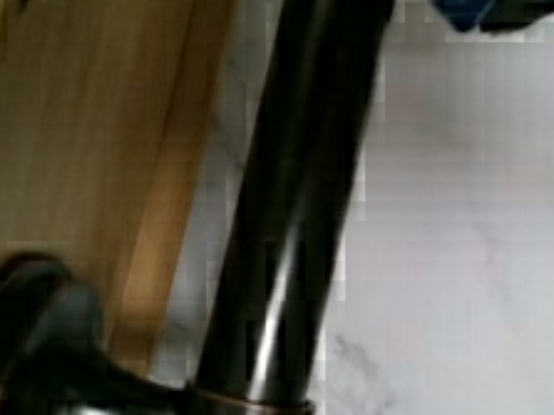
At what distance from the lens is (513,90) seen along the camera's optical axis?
0.838 feet

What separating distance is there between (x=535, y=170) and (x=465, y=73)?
4.0 centimetres

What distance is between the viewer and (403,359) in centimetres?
25.0

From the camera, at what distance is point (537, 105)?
254mm

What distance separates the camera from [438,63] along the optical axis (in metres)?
0.260

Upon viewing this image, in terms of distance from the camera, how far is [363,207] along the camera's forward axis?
0.843 ft

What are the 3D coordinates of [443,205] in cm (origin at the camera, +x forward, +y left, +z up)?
(25.4, -5.6, 0.1)

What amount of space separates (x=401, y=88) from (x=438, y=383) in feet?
0.328

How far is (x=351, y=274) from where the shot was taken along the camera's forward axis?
25.4cm

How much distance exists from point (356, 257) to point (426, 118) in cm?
5.3

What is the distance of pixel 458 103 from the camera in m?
0.257

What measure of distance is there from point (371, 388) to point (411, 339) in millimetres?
21

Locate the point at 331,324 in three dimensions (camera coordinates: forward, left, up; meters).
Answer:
(0.253, -0.018, -0.039)

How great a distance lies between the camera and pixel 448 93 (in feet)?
0.846
